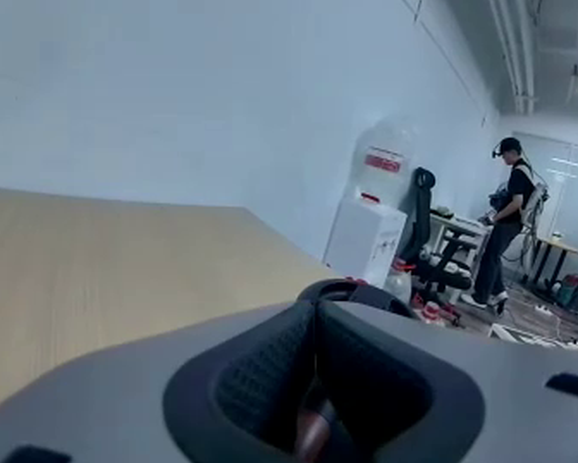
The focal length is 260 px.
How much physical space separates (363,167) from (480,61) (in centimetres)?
326.5

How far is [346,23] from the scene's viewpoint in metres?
1.150

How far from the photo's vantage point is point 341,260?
1776mm

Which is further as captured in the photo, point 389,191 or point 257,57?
point 389,191

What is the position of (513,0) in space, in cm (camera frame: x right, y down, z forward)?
(231.1, -227.5, 139.7)

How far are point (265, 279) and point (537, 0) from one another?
498.7 cm

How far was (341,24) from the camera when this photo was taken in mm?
1138

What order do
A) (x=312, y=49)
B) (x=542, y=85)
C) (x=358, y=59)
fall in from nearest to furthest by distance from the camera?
(x=312, y=49) → (x=358, y=59) → (x=542, y=85)

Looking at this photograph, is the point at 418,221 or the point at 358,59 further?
the point at 418,221

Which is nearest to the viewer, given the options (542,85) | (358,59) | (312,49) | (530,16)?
(312,49)

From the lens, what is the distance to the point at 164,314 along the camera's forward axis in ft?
1.402

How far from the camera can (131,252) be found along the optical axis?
570mm

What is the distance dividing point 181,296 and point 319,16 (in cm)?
138.4

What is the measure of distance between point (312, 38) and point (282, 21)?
0.196 meters

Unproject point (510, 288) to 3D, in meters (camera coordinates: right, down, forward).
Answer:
(3.781, 1.187, 3.683)

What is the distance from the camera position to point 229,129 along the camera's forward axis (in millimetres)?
1030

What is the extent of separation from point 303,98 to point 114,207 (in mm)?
974

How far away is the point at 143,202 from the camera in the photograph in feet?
2.923

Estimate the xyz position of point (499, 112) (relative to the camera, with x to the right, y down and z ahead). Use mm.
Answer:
(4595, -2408, 4163)

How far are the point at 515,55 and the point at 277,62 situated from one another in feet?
12.206

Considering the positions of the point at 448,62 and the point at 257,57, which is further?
the point at 448,62

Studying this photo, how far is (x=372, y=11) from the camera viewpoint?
3.987ft

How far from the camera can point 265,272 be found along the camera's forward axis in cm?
68.3
